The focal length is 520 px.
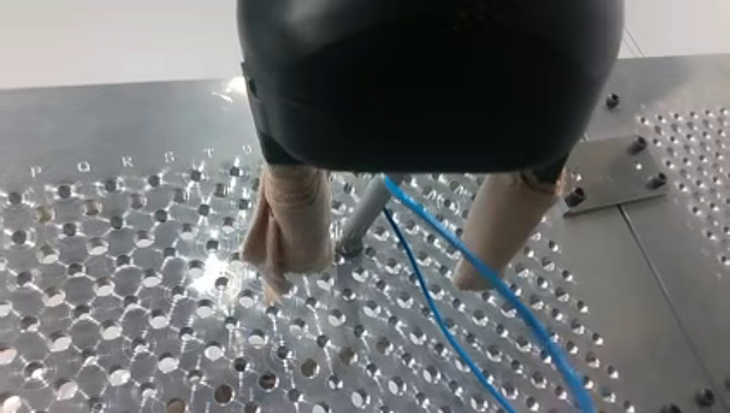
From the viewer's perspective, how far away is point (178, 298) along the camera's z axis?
9.71 inches

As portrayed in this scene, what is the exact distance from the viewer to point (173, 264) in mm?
253

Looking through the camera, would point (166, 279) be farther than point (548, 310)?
No

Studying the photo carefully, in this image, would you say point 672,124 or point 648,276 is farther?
point 672,124

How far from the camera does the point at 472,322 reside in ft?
0.949

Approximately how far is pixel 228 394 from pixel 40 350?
80 mm

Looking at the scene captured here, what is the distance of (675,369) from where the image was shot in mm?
319

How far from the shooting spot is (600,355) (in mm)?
306

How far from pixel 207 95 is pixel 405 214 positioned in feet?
0.434

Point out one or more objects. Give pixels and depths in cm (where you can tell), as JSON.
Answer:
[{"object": "grey post", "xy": [365, 214], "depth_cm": 25.2}, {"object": "blue cable", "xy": [441, 324]}]

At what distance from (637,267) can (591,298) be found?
4.9 centimetres

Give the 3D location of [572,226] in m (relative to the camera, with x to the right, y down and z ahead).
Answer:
(0.132, 0.002, 0.343)

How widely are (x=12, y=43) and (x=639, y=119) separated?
1.387ft

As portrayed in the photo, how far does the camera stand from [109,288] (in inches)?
9.41

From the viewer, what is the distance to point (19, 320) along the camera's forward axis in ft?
0.729

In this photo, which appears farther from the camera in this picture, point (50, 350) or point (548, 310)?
point (548, 310)

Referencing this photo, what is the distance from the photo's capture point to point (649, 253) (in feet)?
1.159

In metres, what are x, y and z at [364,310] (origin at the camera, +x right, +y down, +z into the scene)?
(-0.004, 0.046, 0.273)
